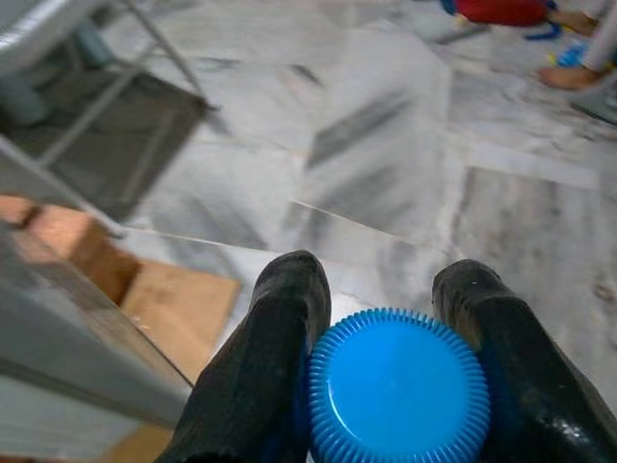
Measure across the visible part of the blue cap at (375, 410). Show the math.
Actual size ≈ 2.7 cm
Opposite edges: (309, 410), (490, 410)
Size in the image = 490 - 309 = 181 px
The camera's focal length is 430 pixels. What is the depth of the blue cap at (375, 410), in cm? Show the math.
Depth = focal length * actual size / size in the image = 430 * 2.7 / 181 = 6.4 cm
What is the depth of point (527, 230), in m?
0.95
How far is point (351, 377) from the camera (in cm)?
6.5
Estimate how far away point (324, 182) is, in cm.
101.1
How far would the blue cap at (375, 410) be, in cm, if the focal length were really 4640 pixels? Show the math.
Depth = focal length * actual size / size in the image = 4640 * 2.7 / 181 = 69.2 cm
